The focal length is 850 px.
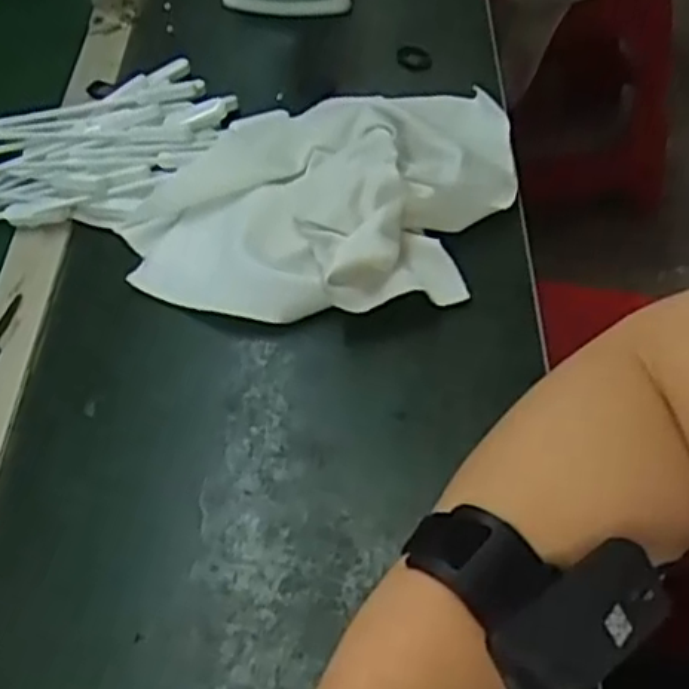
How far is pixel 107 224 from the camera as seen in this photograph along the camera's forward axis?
56.6 cm

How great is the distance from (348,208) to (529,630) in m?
0.279

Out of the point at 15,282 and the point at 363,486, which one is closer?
the point at 363,486

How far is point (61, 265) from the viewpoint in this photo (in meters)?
0.550

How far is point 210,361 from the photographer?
49.7 cm

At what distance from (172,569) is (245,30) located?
1.557 ft

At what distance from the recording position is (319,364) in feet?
1.572

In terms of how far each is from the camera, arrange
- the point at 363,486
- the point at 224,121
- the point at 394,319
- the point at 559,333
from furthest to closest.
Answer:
the point at 559,333 > the point at 224,121 > the point at 394,319 > the point at 363,486

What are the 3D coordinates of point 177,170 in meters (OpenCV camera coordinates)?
(-0.116, -0.121, 0.585)

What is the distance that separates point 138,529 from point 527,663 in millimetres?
222

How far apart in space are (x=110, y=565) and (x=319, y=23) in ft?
1.528

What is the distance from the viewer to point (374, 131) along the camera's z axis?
552mm

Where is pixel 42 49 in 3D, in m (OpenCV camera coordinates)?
(-0.265, -0.259, 0.734)

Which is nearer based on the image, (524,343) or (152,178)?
(524,343)

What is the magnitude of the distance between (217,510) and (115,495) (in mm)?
57

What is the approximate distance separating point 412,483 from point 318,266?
147 millimetres

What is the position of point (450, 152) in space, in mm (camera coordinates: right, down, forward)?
(68, -123, 546)

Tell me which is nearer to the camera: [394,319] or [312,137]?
[394,319]

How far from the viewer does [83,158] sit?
57.6 centimetres

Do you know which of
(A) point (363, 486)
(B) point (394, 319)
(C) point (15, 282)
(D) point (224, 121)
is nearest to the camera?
(A) point (363, 486)

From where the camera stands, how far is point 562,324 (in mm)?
838

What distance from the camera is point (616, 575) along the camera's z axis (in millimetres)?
316

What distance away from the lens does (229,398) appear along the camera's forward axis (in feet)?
1.570
